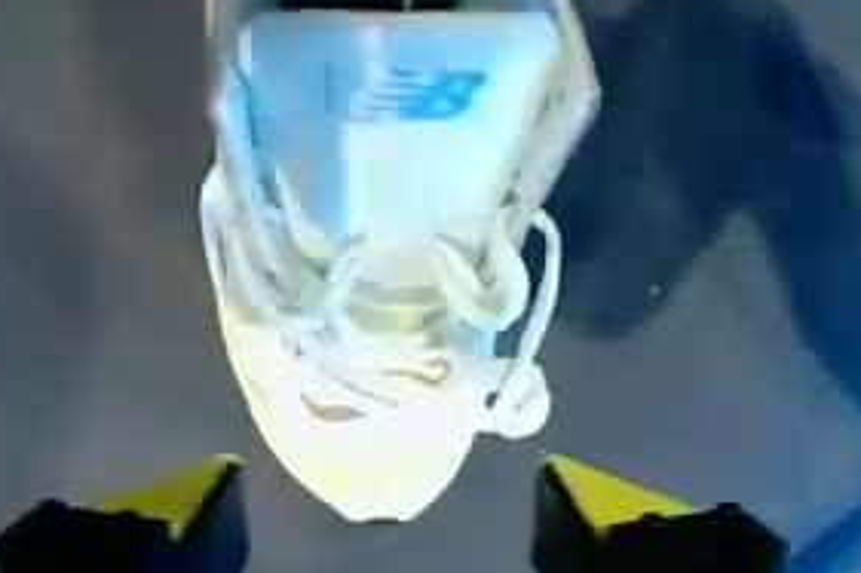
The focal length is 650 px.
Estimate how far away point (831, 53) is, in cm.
26.9
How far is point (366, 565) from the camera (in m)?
0.31
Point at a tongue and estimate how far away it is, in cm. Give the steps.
Location: (393, 117)
Edges: (255, 134), (525, 134)
Size in pixels = 525 - 255 = 270 px
True size: about 6.0 cm
Depth = focal length * true size / size in pixels = 650 * 6.0 / 270 = 14.4 cm
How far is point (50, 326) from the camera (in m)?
0.26
